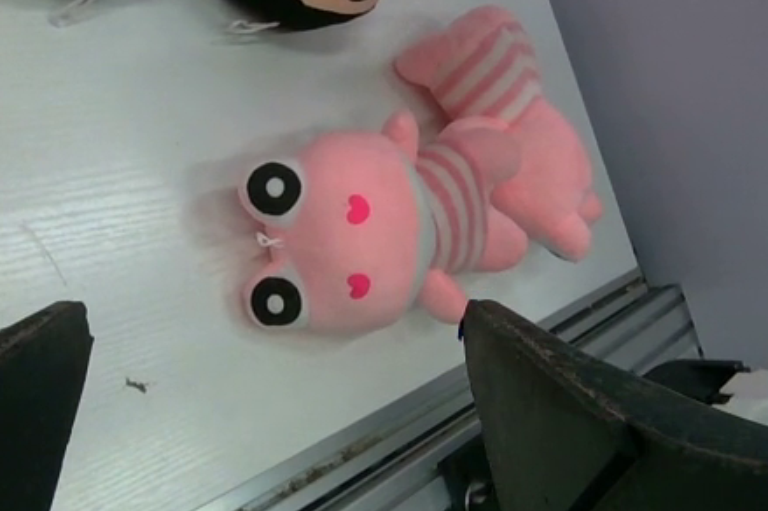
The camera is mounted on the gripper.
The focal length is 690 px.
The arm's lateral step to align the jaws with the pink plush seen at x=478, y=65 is 0.131m right.
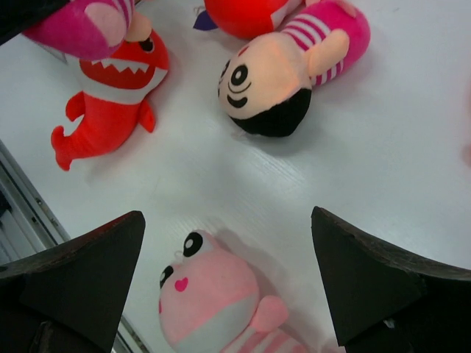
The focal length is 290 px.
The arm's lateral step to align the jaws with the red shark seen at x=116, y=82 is 0.142m left.
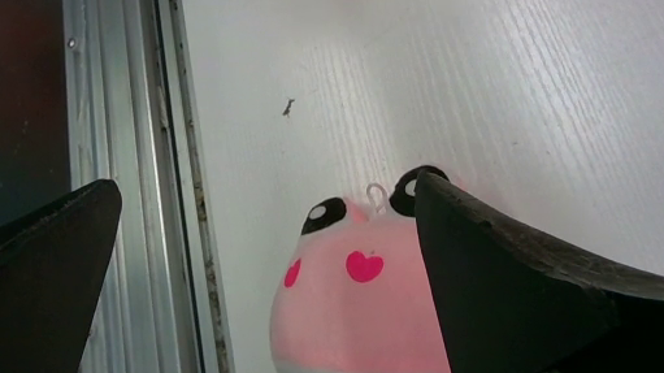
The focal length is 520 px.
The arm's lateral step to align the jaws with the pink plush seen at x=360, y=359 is 0.035m right.
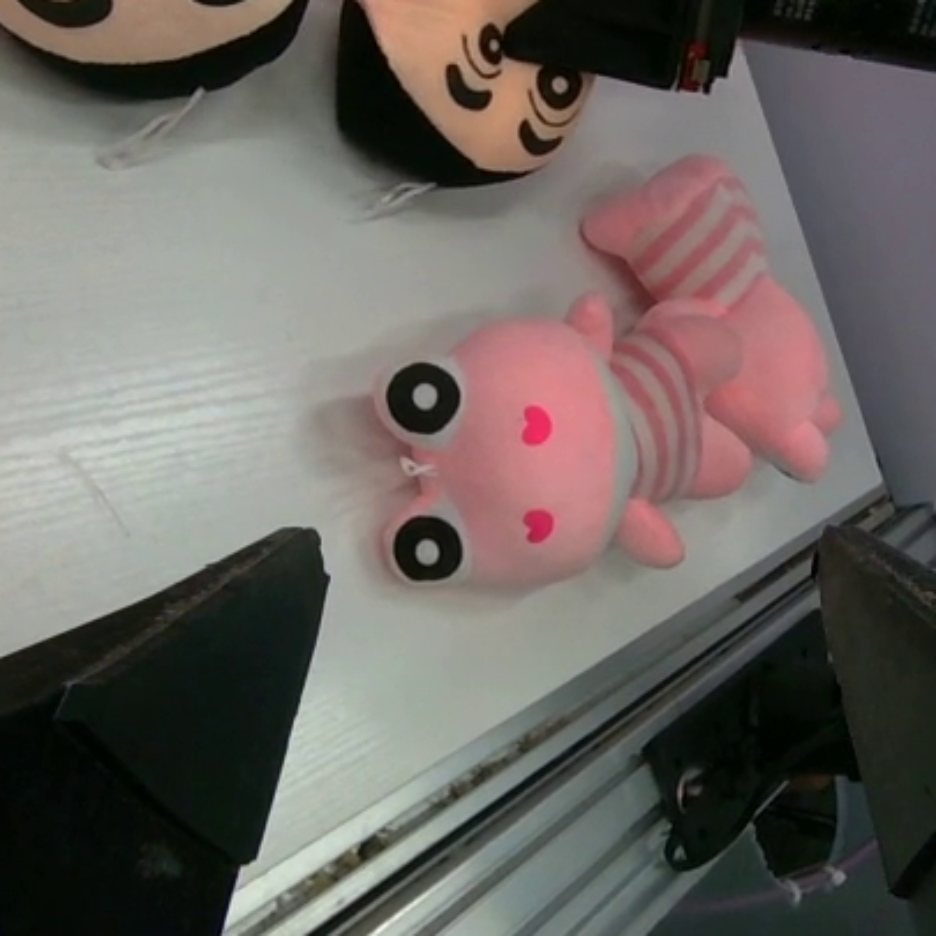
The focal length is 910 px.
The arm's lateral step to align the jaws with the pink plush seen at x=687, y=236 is 0.052m right.
